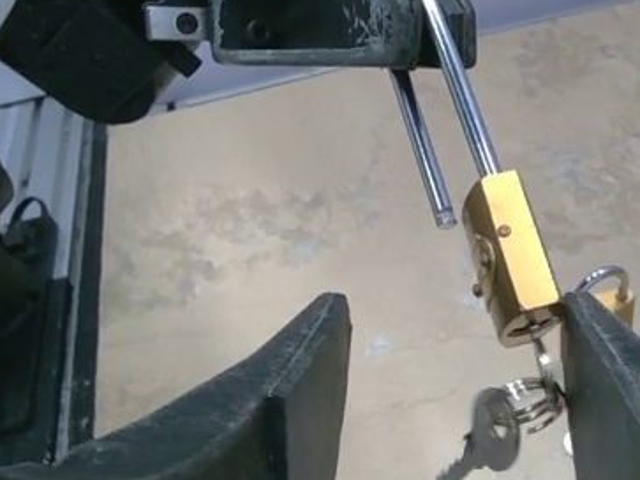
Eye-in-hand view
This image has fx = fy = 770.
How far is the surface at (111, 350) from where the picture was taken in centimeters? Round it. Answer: 55
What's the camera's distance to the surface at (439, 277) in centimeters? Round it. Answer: 53
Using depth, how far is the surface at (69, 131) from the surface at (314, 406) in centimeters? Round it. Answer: 69
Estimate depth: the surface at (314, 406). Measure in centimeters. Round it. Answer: 11
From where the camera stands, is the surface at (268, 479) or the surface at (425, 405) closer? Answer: surface at (268, 479)
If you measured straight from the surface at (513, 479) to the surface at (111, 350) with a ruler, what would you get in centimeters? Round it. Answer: 28
